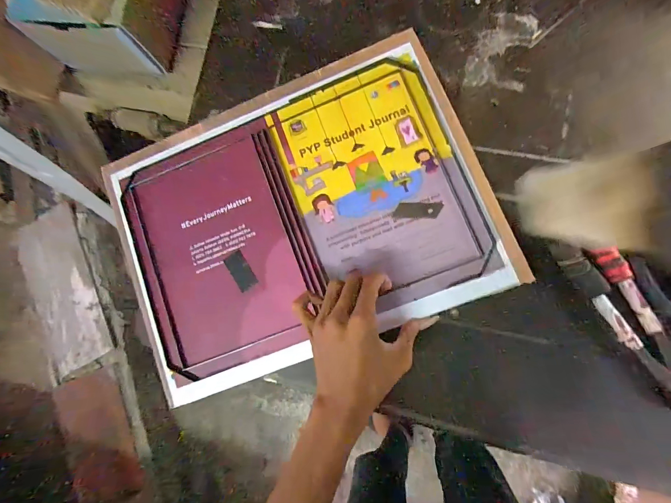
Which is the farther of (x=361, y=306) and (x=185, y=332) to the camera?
(x=185, y=332)

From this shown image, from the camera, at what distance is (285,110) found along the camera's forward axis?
388 millimetres

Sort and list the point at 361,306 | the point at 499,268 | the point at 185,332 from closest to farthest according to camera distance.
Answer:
the point at 361,306 < the point at 499,268 < the point at 185,332

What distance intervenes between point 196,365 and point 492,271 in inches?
13.69

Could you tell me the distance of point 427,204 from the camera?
1.170ft

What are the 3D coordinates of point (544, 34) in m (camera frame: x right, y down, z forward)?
(0.244, -0.253, 0.375)

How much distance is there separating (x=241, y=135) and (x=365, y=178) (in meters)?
0.160

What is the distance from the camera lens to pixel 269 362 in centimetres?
37.1

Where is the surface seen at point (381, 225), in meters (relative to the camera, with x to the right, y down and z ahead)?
(0.052, -0.029, 0.362)

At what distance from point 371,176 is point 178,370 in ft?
1.045

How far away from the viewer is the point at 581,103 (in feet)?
1.197

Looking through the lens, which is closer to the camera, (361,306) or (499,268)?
(361,306)

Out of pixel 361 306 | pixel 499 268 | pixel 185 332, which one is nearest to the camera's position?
pixel 361 306

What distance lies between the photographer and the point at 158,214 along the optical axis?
0.391m

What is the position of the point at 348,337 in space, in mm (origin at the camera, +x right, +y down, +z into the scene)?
(12, 77, 286)

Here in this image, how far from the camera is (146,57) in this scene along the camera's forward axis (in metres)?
0.611

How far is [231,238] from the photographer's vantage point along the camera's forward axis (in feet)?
1.254

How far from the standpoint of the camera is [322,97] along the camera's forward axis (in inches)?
15.19

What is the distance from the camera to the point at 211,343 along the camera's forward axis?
0.373m

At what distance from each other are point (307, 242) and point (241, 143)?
148 millimetres

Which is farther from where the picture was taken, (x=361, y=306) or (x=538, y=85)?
(x=538, y=85)

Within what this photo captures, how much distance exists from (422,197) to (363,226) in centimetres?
7.4

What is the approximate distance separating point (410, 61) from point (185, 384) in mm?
456
